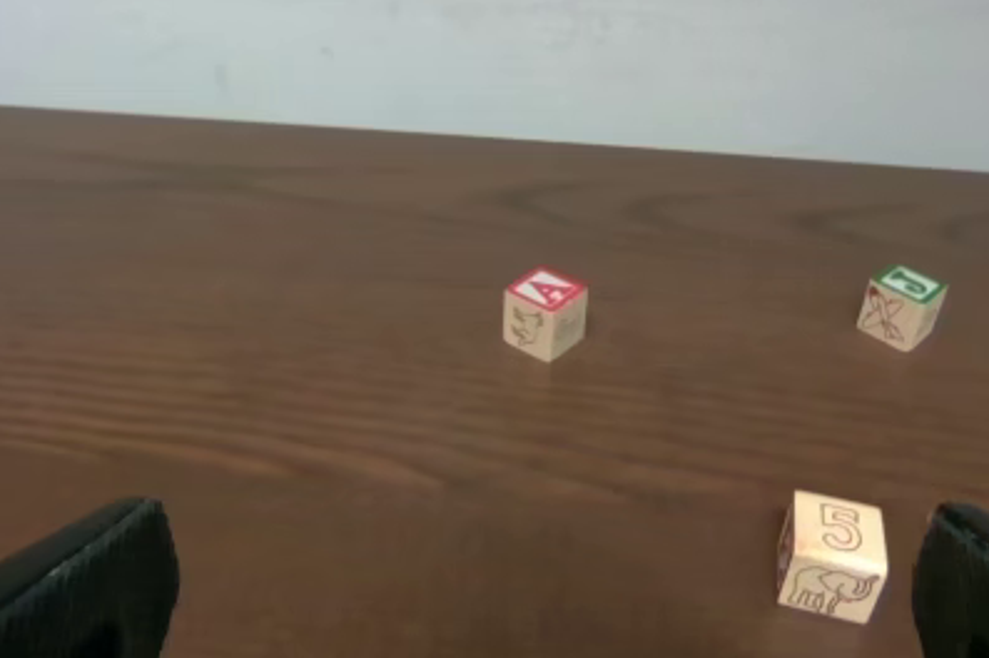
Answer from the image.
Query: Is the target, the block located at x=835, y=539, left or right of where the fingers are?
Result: Right
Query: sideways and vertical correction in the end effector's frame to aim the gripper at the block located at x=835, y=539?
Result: Right: 10.0 centimetres / down: 13.3 centimetres
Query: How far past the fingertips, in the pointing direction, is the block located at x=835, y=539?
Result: 13.1 centimetres
